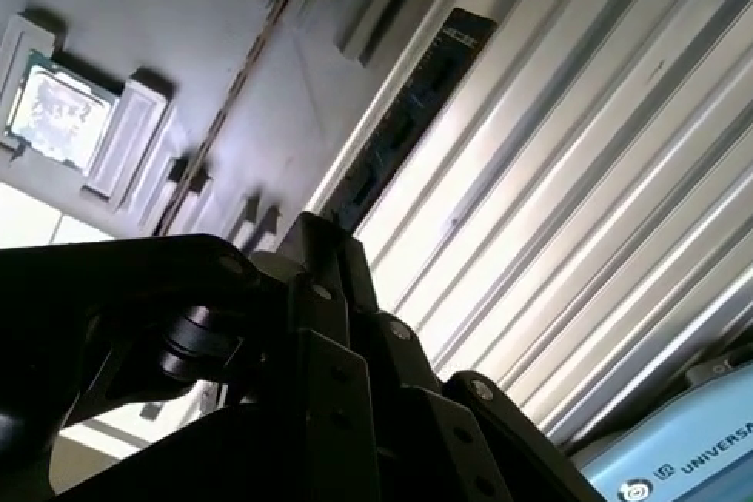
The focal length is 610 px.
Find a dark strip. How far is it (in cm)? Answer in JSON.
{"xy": [413, 117], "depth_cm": 14.5}
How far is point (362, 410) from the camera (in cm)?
8.5
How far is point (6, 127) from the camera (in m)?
0.245
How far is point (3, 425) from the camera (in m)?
0.067
